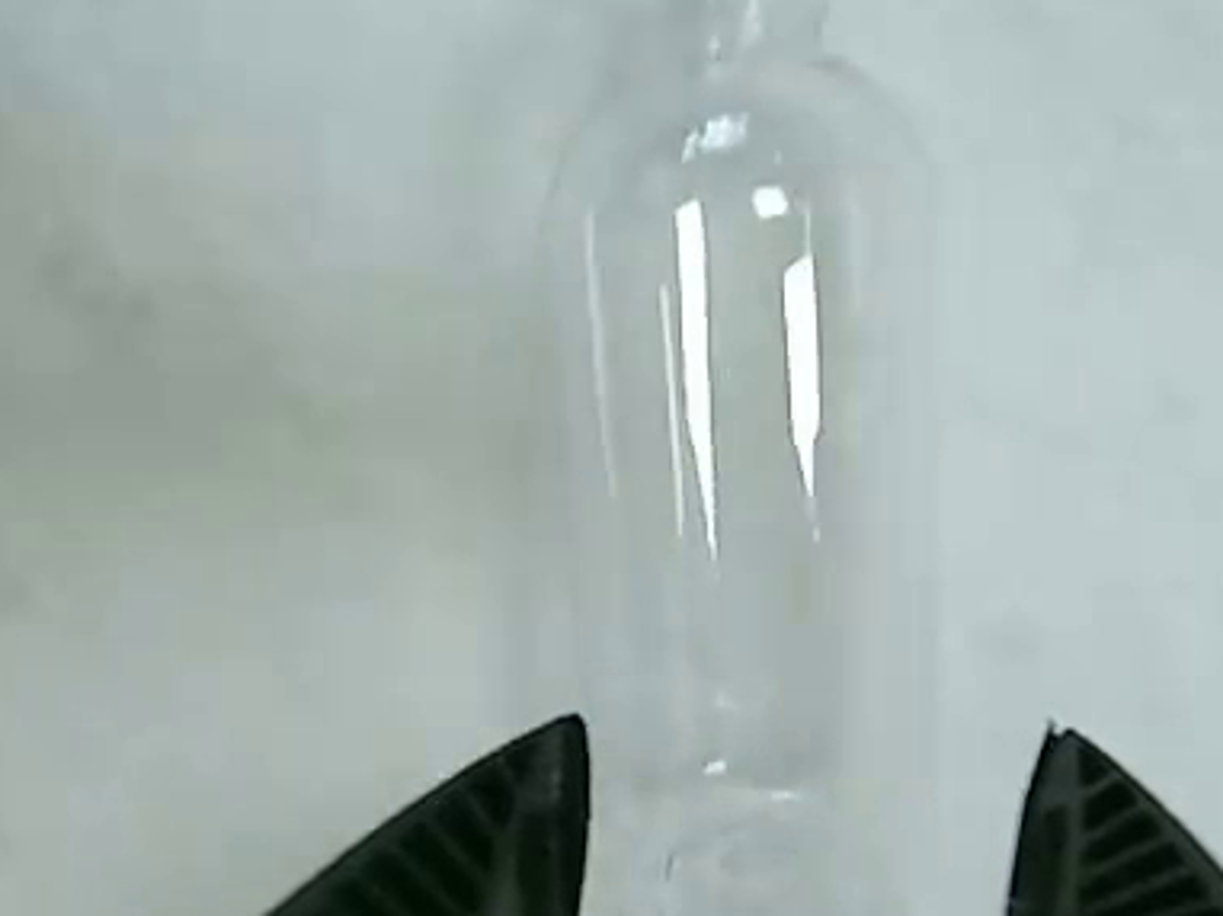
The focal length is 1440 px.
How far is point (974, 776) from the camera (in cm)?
20.0
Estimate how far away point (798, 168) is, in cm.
17.4
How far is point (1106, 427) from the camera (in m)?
0.19
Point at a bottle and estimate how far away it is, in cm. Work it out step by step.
Location: (734, 289)
Endpoints: (570, 431), (912, 414)
Size in pixels = sqrt((912 - 570)^2 + (431 - 414)^2) = 342 px
Actual size ≈ 4.4 cm
Distance from the camera = focal length * actual size / size in pixels = 1440 * 4.4 / 342 = 18.5 cm
